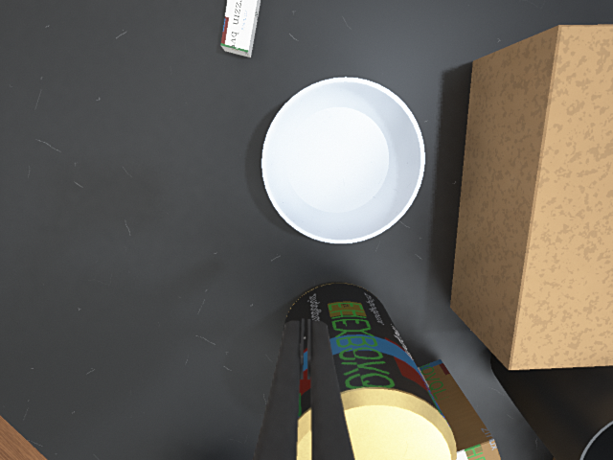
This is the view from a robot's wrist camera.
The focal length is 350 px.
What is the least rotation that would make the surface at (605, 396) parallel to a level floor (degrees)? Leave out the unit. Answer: 89
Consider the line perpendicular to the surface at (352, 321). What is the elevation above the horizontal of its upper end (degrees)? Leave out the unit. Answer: 0
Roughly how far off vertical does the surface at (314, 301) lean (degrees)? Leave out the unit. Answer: 0
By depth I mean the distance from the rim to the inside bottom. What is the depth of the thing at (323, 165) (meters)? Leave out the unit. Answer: 0.026
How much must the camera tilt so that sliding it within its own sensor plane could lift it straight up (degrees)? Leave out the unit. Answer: 75
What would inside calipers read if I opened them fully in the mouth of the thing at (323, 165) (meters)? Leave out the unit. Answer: 0.081
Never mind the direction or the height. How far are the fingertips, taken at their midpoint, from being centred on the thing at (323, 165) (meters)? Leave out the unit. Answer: 0.045
